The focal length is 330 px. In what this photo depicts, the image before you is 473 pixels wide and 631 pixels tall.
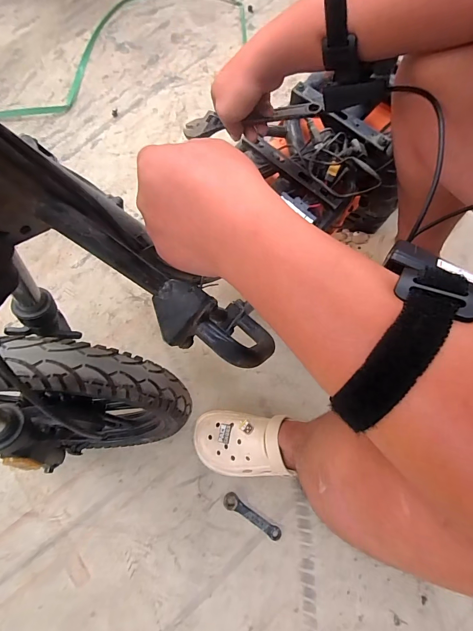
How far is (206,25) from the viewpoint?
102.7 cm

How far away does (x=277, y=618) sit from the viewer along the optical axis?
595mm

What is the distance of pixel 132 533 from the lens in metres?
0.648

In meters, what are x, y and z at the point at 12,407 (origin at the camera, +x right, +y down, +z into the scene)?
(-0.221, 0.091, 0.327)

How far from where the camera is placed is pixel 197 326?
0.273 m

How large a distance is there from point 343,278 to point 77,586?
0.773 m

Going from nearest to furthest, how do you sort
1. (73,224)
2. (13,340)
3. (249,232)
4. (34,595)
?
(249,232) → (73,224) → (13,340) → (34,595)

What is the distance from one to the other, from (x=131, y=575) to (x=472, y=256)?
3.313 feet

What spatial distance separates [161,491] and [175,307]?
544mm

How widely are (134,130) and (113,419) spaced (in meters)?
0.762

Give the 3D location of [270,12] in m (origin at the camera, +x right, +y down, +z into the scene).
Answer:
(0.106, -0.941, 1.028)

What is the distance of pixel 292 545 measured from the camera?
630mm

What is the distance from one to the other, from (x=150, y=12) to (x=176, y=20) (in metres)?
0.084

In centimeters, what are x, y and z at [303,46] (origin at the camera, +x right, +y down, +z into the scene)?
(7.1, -28.4, 35.0)

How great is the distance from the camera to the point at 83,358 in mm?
374

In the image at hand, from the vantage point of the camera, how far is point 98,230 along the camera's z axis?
0.229 m

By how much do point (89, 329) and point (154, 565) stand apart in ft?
1.604

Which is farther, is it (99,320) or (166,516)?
(99,320)

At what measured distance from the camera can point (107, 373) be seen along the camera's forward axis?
38.3 cm

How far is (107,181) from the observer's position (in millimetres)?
873

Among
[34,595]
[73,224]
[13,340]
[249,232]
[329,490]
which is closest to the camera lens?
[249,232]

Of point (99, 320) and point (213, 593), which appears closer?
point (213, 593)
